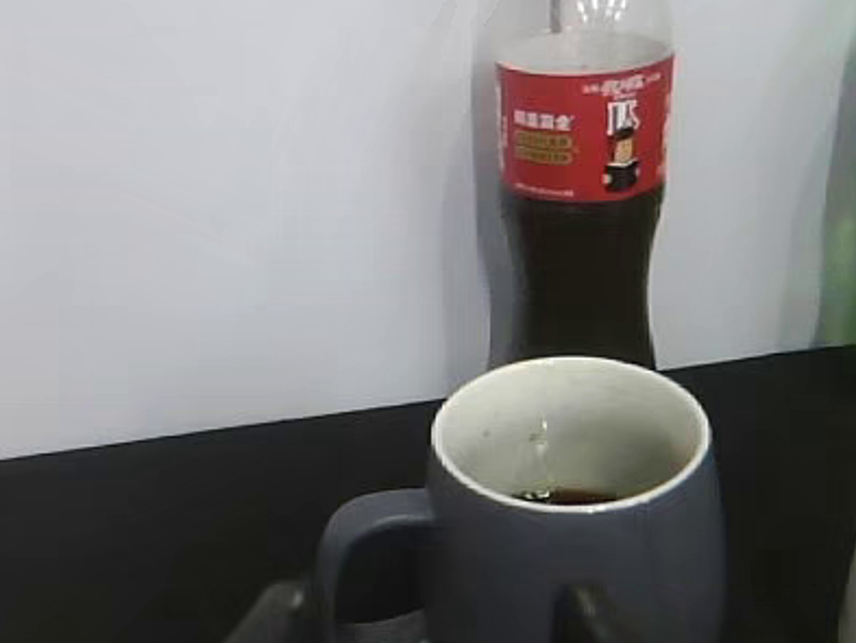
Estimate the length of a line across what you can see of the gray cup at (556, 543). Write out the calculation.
True span ~ 11.6 cm
Endpoints: (317, 561), (721, 532)
Span in the image = sqrt((721 - 317)**2 + (561 - 532)**2) = 405 px
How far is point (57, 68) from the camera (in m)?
0.402
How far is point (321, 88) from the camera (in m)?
0.419
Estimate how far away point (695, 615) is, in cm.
30.2
